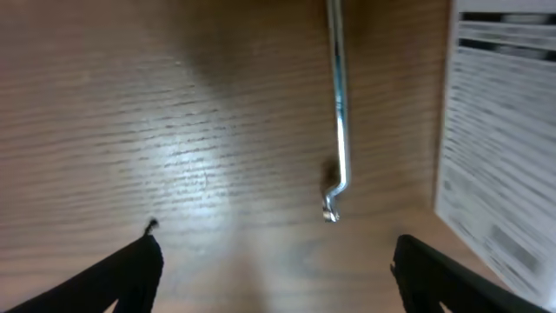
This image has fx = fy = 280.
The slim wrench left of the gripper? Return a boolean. False
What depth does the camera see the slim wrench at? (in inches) 7.0 in.
